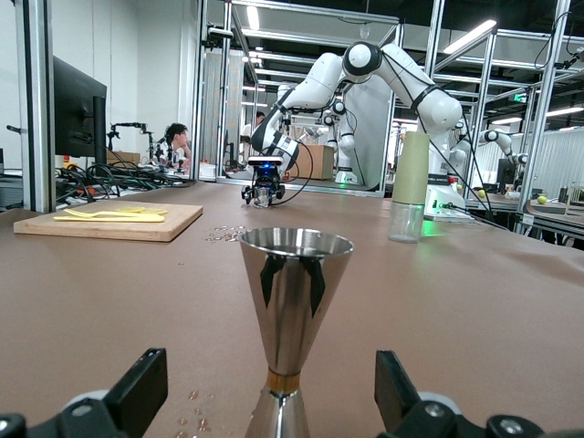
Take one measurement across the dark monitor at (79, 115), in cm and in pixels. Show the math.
Actual size ≈ 30.6 cm
Opposite edges: (79, 71), (79, 156)
Apparent size = 156 - 71 = 85 px
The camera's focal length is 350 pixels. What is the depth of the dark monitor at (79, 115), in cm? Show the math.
Distance = focal length * actual size / apparent size = 350 * 30.6 / 85 = 126.0 cm
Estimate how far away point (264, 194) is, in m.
1.10
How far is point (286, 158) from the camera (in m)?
1.11
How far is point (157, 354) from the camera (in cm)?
14.1
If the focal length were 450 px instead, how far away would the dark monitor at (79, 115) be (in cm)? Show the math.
Distance = focal length * actual size / apparent size = 450 * 30.6 / 85 = 162.0 cm
